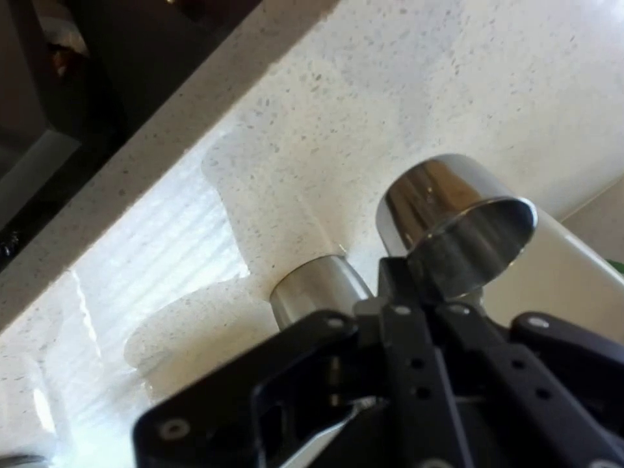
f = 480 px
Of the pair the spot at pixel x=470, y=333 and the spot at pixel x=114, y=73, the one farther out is the spot at pixel x=114, y=73.
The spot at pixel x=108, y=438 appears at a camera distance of 48 centimeters.
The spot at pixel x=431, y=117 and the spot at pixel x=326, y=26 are 12 centimeters apart.
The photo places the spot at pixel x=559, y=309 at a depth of 45 centimeters.
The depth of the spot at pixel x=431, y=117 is 30 centimeters.
